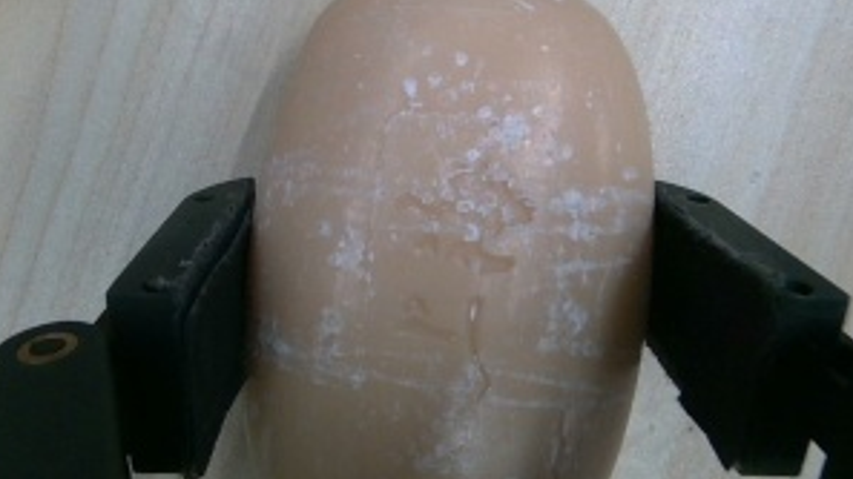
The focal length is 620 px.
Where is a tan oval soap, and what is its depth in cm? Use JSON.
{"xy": [452, 236], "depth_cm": 7.1}
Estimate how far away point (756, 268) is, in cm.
6.8
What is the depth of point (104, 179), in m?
0.11
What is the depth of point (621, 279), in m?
0.08
